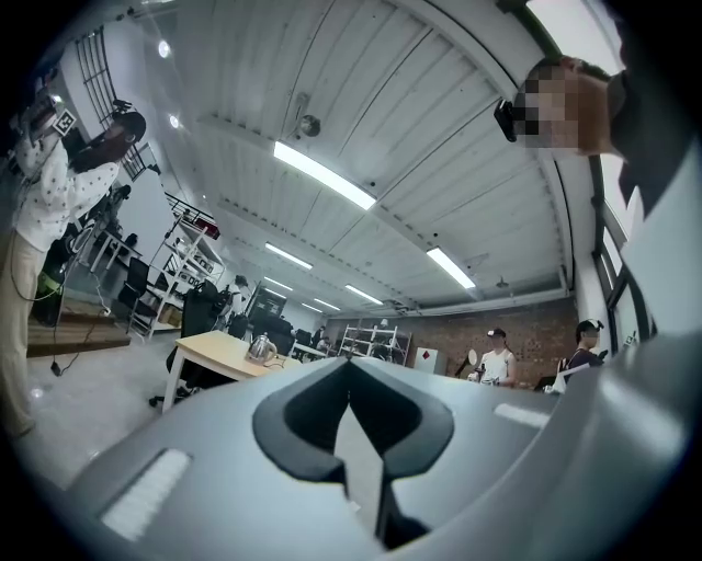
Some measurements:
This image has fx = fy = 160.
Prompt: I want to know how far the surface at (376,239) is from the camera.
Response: about 2.03 m

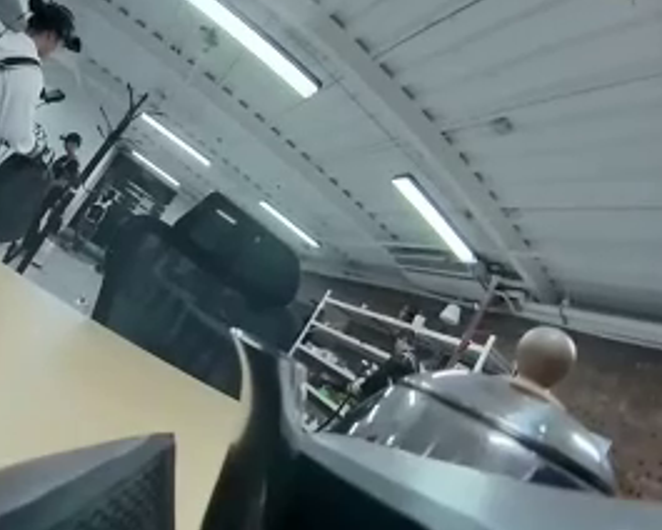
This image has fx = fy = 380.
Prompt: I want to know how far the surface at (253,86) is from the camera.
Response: about 2.55 m

